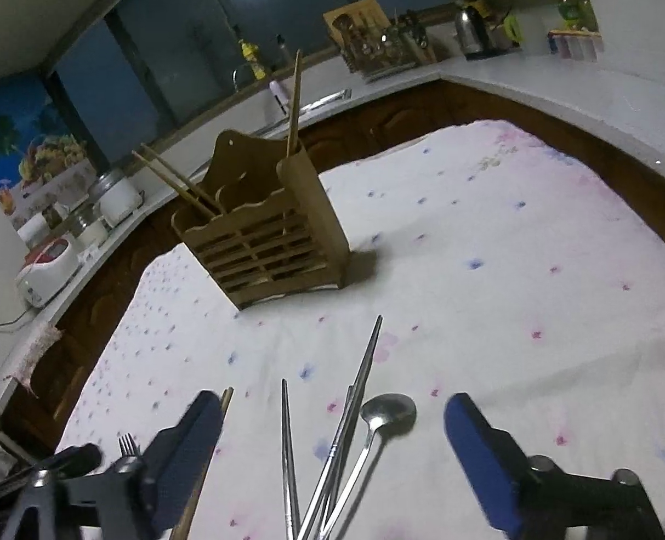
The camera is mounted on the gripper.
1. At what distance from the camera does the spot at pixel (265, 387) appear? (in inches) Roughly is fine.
11
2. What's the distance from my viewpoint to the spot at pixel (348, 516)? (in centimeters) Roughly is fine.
16
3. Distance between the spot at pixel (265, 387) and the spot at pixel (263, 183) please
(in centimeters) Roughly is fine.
21
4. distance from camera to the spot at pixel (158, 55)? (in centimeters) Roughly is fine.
161
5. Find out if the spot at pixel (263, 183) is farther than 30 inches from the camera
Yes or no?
No
